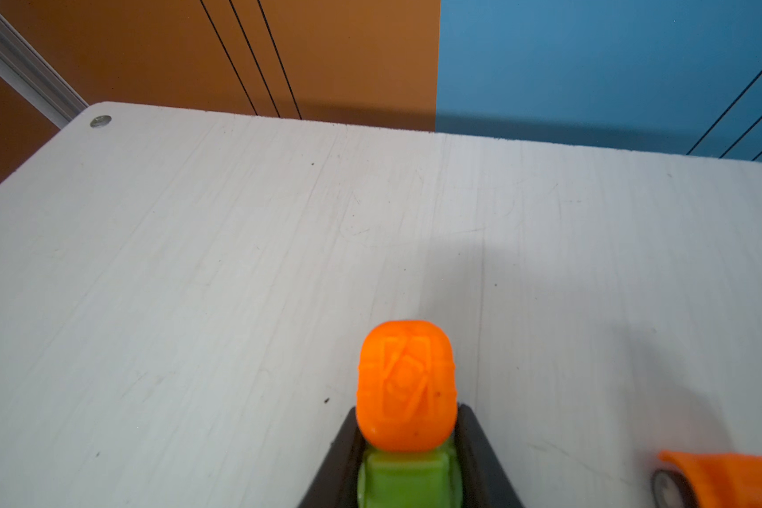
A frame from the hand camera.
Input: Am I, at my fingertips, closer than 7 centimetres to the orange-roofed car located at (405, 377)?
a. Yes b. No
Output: a. Yes
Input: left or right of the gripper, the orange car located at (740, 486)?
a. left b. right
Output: b. right
